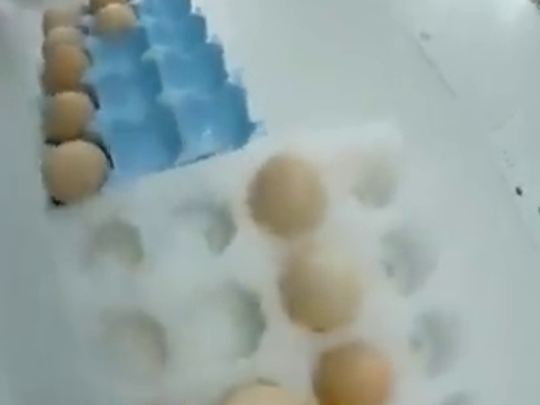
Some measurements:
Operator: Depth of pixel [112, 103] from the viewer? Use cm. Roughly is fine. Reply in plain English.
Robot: Around 20 centimetres.
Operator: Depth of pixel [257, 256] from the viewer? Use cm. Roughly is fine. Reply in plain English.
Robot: Around 17 centimetres.
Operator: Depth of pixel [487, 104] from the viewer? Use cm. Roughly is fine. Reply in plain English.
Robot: Around 29 centimetres.
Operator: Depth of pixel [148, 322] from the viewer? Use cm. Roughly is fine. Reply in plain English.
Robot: Around 15 centimetres.
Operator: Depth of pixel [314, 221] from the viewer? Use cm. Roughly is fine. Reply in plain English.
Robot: Around 17 centimetres.
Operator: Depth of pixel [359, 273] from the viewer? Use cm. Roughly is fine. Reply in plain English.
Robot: Around 17 centimetres.
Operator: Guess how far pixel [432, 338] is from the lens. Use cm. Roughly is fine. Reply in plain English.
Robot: 18 centimetres, roughly.
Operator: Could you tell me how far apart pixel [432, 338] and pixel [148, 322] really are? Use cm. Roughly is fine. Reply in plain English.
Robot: Straight line: 17 centimetres.
